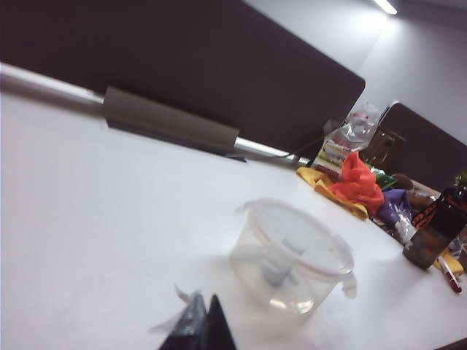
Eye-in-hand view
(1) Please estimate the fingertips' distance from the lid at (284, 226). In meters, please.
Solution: 0.419 m
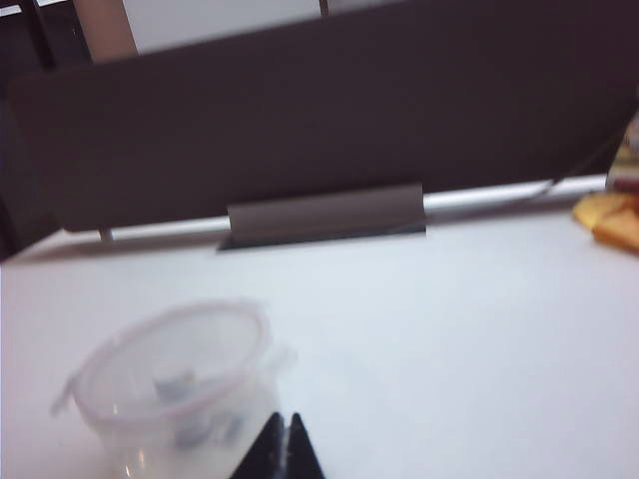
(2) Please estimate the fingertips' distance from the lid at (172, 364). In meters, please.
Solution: 0.356 m
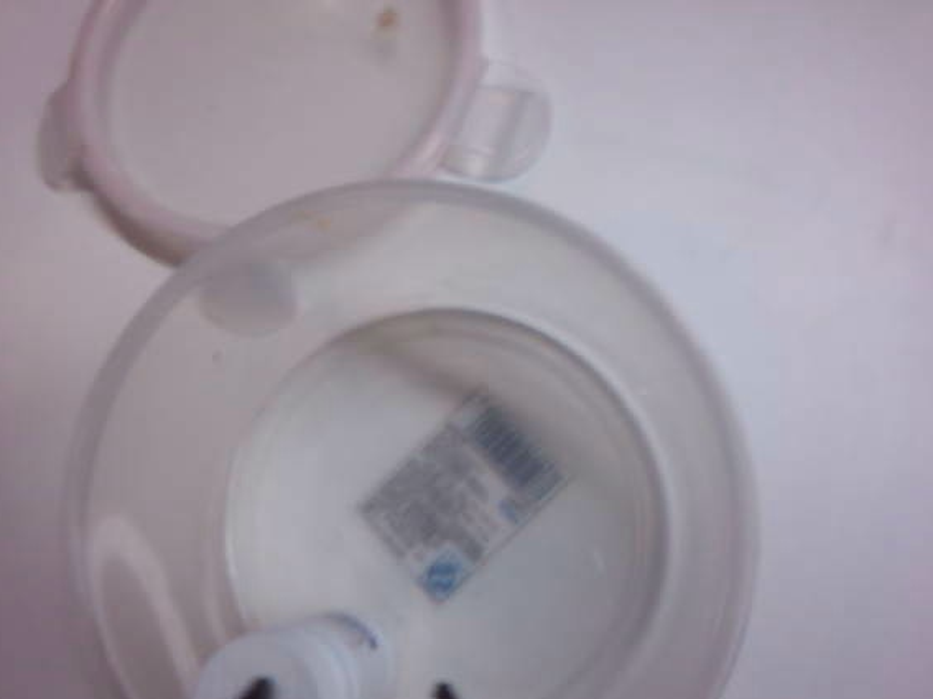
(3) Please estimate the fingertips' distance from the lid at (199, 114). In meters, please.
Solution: 0.254 m
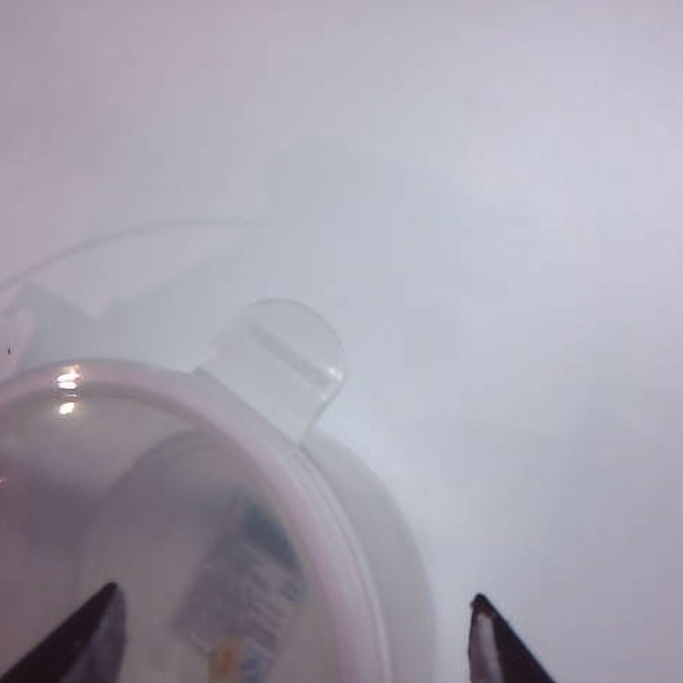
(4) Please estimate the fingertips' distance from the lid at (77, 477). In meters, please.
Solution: 0.196 m
